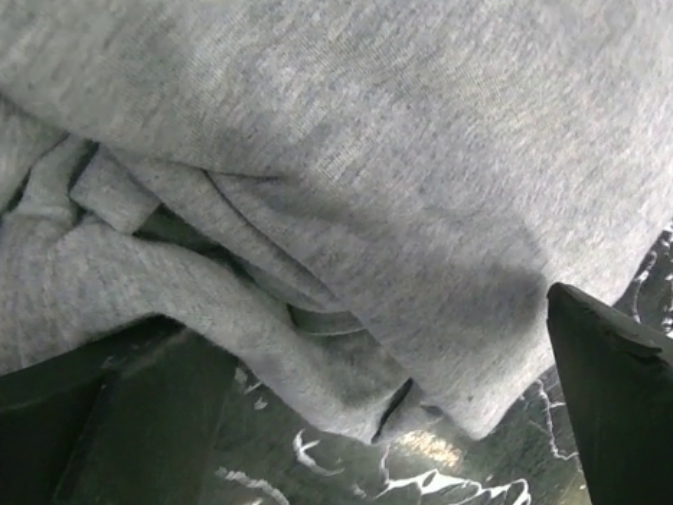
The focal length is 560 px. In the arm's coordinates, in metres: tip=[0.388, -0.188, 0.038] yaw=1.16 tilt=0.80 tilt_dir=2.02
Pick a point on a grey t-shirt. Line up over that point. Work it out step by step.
Grey t-shirt: pixel (431, 95)
Spot straight below the gripper: (392, 296)
Gap right in the picture ≈ -0.005 m (measured in the arm's xy plane; from this camera angle, the point appears right of the landing spot)
Gap up in the picture ≈ 0.054 m
Picture right, in the arm's axes = (cos(yaw), sin(yaw)) = (cos(1.16), sin(1.16)) = (0.399, 0.917)
Picture up, in the arm's axes = (-sin(yaw), cos(yaw)) = (-0.917, 0.399)
Move = gap right × picture right + gap up × picture up = -0.005 × (0.399, 0.917) + 0.054 × (-0.917, 0.399) = (-0.052, 0.017) m
Goal = tip + move = (0.388, -0.188) + (-0.052, 0.017) = (0.336, -0.171) m
Distance to move = √((-0.052)² + 0.017²) = 0.055 m
Lined up already (within 0.02 m)? 0.055 ≥ 0.02, so no
